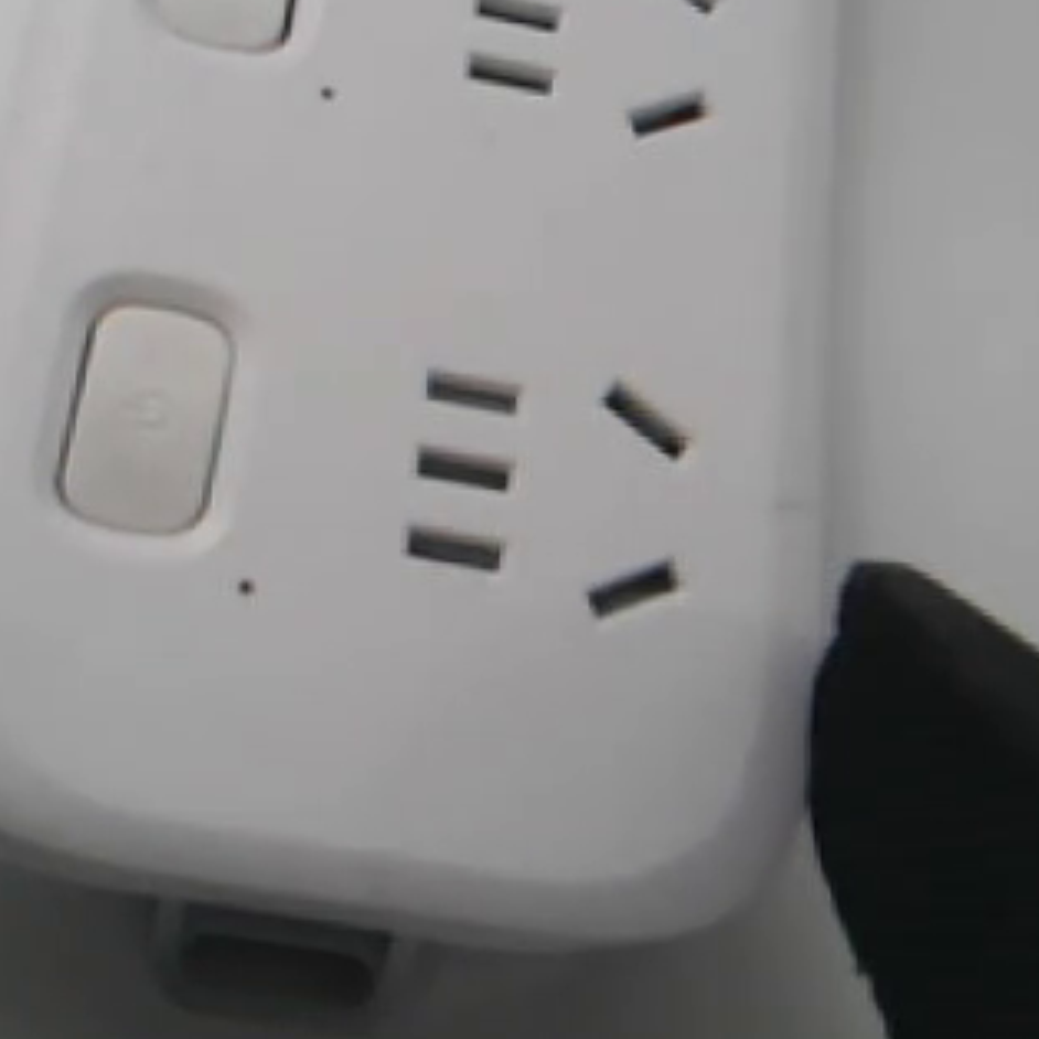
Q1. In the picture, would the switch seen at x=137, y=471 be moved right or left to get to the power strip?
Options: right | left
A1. right

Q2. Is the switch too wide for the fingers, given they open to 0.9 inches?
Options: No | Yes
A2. No

